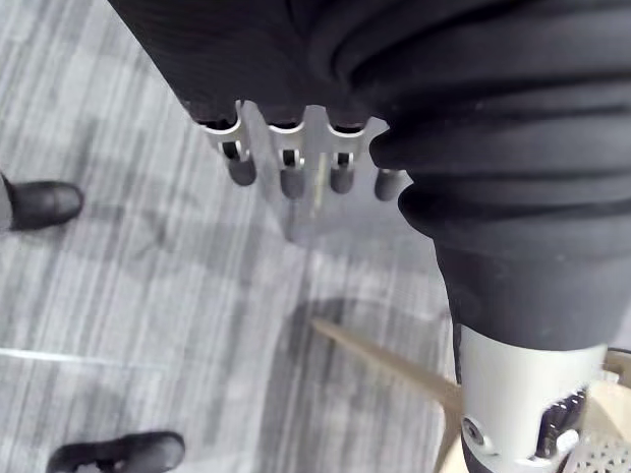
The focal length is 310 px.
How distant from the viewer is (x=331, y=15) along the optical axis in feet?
0.19

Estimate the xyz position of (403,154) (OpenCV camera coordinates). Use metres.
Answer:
(0.018, -0.017, 0.063)

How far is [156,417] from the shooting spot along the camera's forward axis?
52.7 centimetres

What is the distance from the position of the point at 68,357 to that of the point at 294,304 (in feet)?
1.24

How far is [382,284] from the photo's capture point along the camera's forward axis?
71.9 centimetres

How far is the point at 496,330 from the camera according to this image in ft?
0.21

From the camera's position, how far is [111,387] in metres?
0.51

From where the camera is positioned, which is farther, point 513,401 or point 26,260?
point 26,260

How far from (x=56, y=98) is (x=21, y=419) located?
505mm

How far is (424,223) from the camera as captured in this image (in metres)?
0.07

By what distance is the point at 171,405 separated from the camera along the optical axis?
537 millimetres

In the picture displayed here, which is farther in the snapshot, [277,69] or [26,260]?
[26,260]

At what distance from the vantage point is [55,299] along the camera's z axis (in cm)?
49.3

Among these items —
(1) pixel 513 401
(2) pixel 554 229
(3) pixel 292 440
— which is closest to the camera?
(2) pixel 554 229

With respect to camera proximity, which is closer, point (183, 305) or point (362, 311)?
point (183, 305)

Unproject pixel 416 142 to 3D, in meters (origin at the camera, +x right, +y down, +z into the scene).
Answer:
(0.019, -0.018, 0.059)

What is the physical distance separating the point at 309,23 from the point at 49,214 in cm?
59.8

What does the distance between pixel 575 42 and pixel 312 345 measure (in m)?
0.66

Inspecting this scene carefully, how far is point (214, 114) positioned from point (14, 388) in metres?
0.61

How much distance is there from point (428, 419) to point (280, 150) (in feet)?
2.69

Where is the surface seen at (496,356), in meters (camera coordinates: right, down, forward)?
(0.042, 0.028, 0.069)

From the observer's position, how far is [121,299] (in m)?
0.53

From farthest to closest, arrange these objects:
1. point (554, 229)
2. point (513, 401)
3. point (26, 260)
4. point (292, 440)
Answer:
1. point (292, 440)
2. point (26, 260)
3. point (513, 401)
4. point (554, 229)
